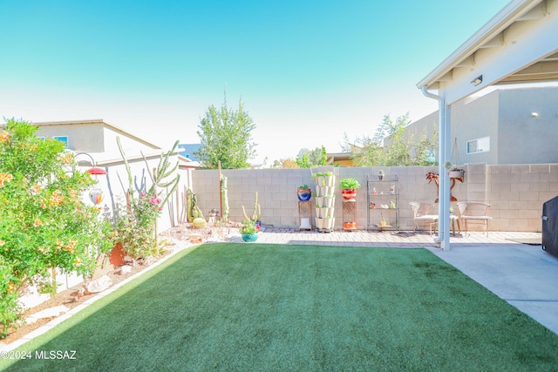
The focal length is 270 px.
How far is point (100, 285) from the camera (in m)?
3.781
